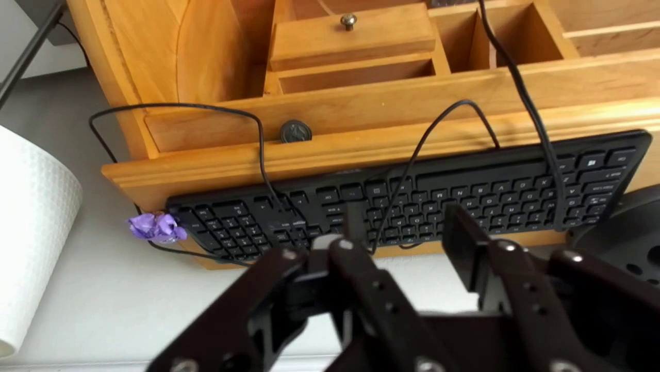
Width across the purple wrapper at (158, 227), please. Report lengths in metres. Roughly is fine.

0.03 metres, roughly.

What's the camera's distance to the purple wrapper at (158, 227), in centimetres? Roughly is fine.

I'd say 39 centimetres.

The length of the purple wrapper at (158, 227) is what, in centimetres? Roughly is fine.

Approximately 6 centimetres.

